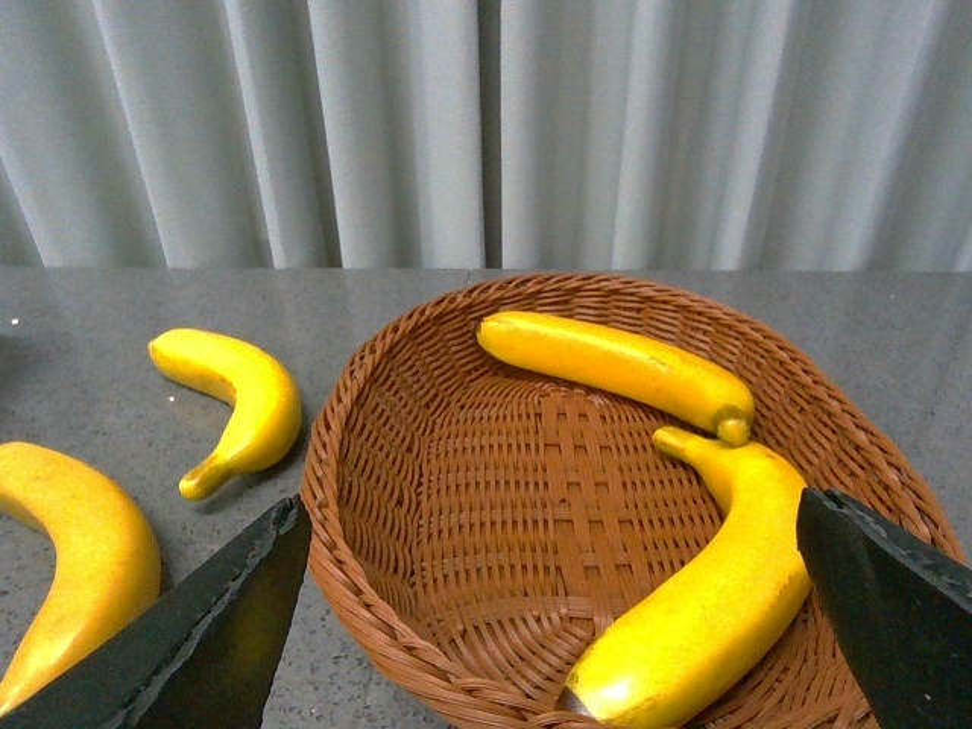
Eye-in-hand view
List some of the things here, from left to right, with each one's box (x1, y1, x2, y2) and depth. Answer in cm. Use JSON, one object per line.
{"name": "yellow banana", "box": [0, 442, 161, 715], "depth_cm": 24.7}
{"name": "yellow banana", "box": [149, 328, 302, 500], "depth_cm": 34.7}
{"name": "brown wicker basket", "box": [302, 273, 960, 729], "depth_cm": 30.2}
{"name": "yellow banana", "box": [477, 311, 755, 445], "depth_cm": 34.9}
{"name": "yellow banana", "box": [559, 427, 809, 729], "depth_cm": 19.5}

